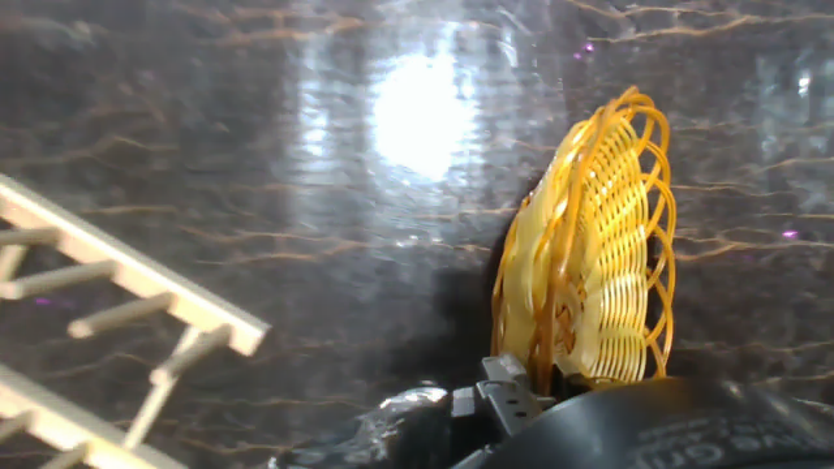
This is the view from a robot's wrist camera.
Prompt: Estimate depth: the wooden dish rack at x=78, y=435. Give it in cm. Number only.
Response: 39.6

